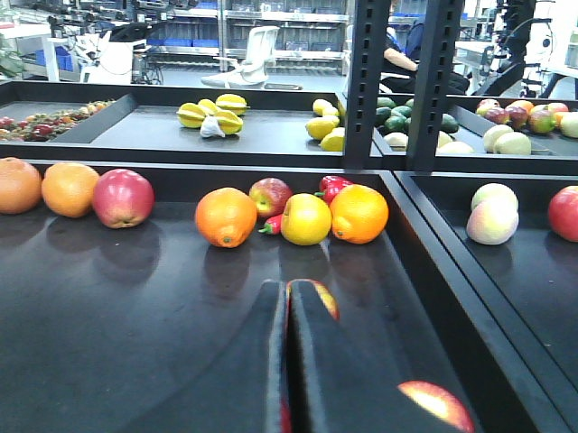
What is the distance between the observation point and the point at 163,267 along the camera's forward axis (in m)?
0.648

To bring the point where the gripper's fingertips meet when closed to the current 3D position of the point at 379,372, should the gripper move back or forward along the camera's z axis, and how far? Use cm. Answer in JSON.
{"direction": "forward", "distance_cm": 35.3}

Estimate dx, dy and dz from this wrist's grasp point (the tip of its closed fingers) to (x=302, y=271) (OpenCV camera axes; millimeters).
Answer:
(23, 70, 533)

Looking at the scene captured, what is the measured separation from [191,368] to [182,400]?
1.426 ft

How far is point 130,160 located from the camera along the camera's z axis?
0.940 m

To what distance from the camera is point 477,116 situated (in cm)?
143.3

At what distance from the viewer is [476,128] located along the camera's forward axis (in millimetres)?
1427

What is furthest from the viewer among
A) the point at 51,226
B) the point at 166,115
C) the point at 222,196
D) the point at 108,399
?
the point at 166,115

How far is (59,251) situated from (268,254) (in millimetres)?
314

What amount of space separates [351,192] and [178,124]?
85.7 centimetres

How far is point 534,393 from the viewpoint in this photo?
366 mm

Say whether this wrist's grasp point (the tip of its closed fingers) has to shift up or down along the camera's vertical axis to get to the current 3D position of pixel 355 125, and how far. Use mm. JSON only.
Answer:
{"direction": "up", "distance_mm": 176}

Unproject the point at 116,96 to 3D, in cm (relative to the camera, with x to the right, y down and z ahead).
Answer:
(-60.9, -38.3, 160.6)

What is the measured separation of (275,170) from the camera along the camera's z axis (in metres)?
0.852

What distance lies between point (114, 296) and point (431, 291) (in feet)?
1.319

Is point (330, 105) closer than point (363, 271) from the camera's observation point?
No

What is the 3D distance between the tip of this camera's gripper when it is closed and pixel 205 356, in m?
0.398

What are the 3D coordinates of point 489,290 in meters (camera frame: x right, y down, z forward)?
(0.226, 0.097, 0.503)

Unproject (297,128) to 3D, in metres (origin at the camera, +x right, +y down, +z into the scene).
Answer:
(0.033, -0.236, 1.413)

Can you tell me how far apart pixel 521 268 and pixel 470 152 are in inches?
15.35

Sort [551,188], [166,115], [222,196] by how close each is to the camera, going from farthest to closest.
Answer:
[166,115] > [551,188] > [222,196]

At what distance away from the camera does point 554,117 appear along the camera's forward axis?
1424 mm

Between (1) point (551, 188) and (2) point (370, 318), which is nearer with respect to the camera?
(2) point (370, 318)

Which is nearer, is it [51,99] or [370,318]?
[370,318]

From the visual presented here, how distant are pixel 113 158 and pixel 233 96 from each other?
2.170ft

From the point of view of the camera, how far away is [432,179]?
84.5 centimetres

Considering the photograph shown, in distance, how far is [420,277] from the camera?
1.974 feet
